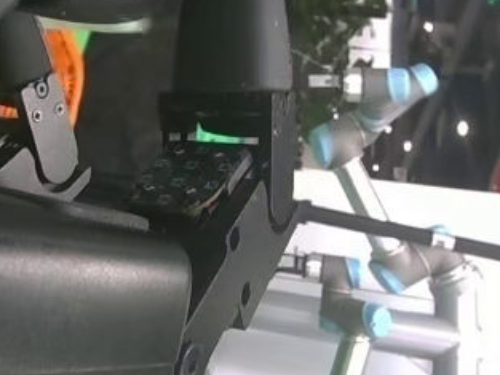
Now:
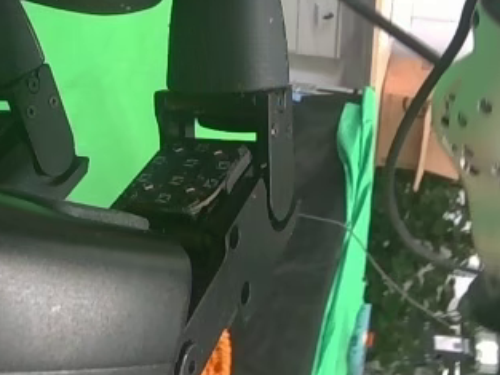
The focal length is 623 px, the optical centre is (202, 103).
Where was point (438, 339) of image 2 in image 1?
[312, 77]
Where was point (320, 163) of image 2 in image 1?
out of view
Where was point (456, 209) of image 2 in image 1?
out of view
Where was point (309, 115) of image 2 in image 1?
out of view
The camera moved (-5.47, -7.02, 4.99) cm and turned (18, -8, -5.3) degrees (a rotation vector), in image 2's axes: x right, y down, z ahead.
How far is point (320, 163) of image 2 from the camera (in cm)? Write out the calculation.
Same point in image 1: out of view, so can't triangulate
Estimated depth ≈ 122.9 cm
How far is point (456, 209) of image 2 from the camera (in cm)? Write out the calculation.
Same point in image 1: out of view, so can't triangulate
Estimated depth ≈ 431.7 cm
